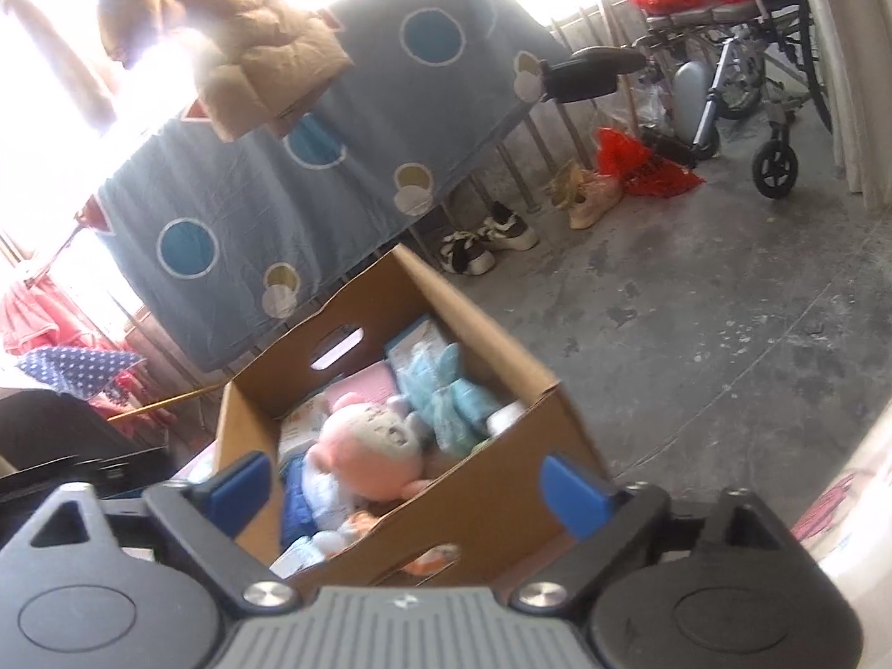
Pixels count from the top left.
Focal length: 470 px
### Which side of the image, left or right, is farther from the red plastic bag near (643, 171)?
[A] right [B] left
[B]

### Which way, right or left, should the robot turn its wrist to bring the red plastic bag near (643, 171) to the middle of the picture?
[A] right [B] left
[A]

